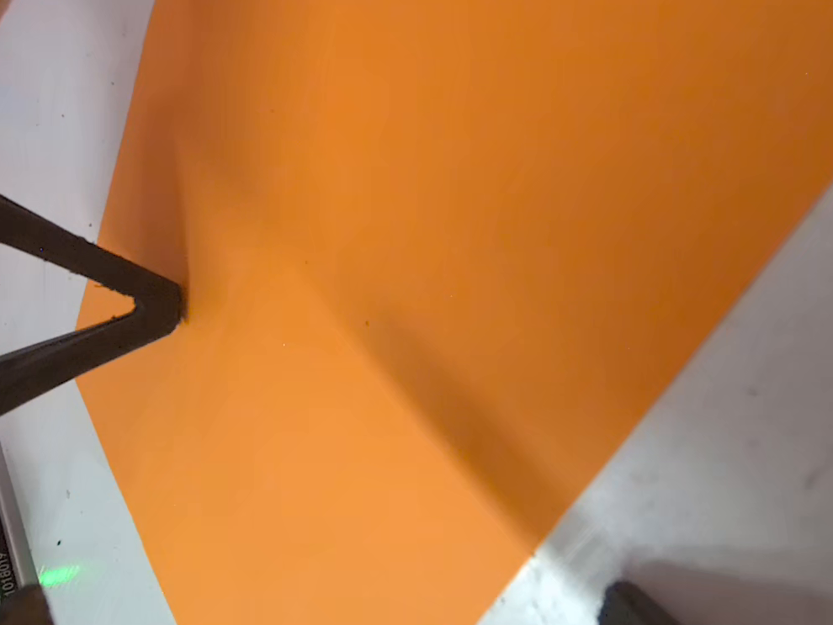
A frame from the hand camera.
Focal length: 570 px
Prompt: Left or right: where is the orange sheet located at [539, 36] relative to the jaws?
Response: right

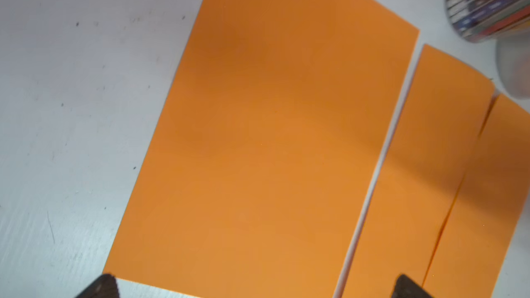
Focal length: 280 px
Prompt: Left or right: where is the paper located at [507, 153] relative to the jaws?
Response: right

